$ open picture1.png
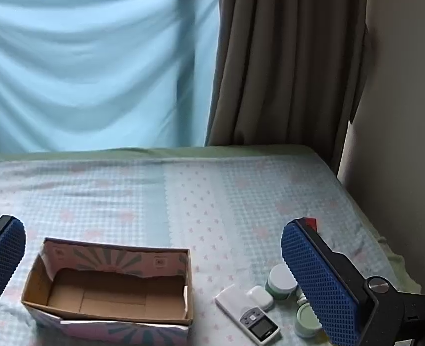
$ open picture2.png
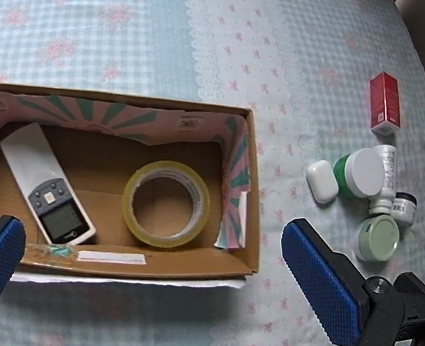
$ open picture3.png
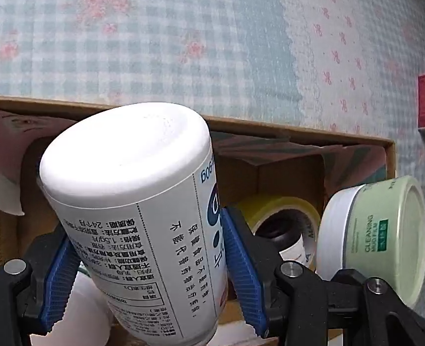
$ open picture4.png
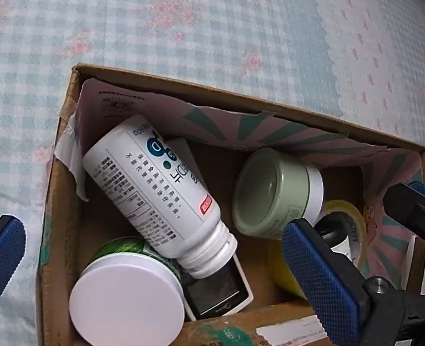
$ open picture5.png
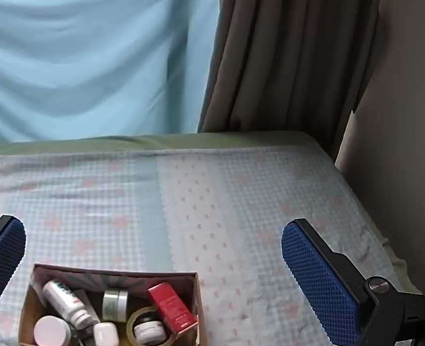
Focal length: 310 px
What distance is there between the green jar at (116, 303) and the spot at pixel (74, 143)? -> 579 millimetres
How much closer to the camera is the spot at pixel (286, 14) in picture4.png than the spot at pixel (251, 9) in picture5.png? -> 485 millimetres
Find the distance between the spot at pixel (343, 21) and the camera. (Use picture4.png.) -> 364 millimetres
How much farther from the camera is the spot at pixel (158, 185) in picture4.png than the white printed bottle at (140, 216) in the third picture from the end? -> 102 millimetres
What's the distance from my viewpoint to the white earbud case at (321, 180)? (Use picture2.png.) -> 424 millimetres
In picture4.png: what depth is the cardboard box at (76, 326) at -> 158 millimetres
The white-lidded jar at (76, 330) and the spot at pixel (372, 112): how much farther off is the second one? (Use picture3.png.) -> 223 millimetres
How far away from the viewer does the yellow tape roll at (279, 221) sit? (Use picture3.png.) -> 260 millimetres
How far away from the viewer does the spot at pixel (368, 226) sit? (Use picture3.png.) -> 126 millimetres
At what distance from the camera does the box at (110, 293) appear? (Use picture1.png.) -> 615 millimetres
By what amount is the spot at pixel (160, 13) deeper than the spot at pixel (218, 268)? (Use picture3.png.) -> 147 millimetres
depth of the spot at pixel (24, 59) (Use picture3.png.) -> 196 millimetres
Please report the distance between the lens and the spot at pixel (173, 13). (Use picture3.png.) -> 253 millimetres
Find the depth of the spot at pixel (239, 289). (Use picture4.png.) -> 247 millimetres
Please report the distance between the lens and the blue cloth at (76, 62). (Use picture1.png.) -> 1063 millimetres
